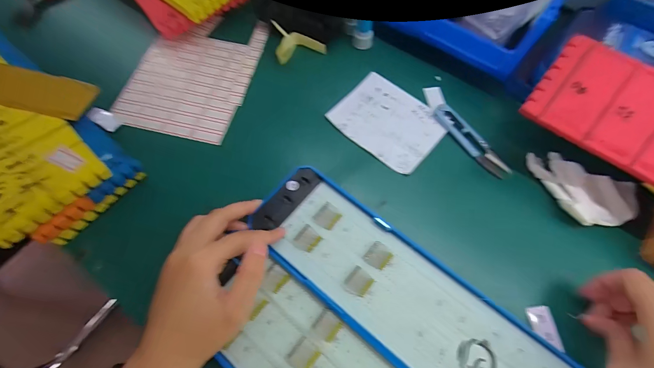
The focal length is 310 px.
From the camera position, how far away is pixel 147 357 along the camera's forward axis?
0.21 m

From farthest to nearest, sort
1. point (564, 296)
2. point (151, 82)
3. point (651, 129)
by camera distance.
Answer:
point (151, 82) → point (564, 296) → point (651, 129)

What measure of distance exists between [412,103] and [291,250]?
0.718ft

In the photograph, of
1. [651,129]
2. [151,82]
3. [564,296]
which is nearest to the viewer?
[651,129]

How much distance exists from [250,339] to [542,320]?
247mm

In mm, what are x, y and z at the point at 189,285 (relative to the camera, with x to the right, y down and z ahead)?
(-97, 71, 219)

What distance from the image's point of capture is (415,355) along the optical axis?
249mm

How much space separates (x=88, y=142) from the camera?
30.6 centimetres

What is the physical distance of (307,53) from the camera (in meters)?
0.39

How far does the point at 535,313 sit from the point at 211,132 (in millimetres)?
360

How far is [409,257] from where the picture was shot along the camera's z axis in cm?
28.1

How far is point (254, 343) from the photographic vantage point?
251mm

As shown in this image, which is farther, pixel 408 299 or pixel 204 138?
pixel 204 138

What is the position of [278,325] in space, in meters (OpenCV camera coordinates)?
(-0.040, 0.116, 0.256)

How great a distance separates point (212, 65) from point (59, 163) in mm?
193

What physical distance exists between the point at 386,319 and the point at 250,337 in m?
0.11

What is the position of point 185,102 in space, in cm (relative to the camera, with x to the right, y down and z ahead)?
(-16.3, -9.4, 35.9)

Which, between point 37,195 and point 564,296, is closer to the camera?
point 37,195

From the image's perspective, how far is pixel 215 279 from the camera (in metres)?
0.23

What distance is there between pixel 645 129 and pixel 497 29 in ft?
0.62

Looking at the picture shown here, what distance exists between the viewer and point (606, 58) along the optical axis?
0.895ft

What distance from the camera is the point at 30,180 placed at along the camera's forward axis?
272 mm

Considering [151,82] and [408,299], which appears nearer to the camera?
[408,299]
